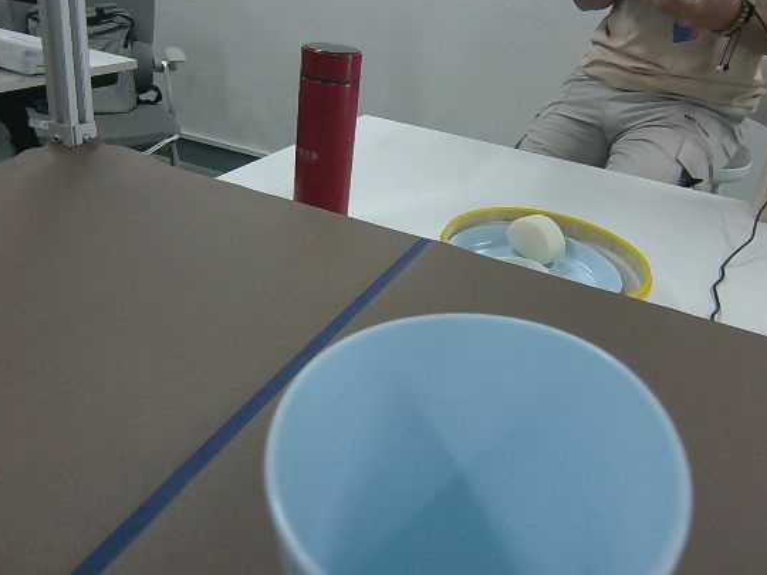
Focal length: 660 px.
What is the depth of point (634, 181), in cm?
114.6
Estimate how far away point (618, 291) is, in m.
0.666
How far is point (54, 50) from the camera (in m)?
0.631
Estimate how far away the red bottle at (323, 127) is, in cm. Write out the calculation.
Actual size ≈ 6.0 cm
Edge pixels: (297, 126), (353, 129)
Size in the image = √((353 - 297)² + (129 - 126)²) = 56 px
Depth = focal length · actual size / size in the image = 660 · 6.0 / 56 = 70.7 cm
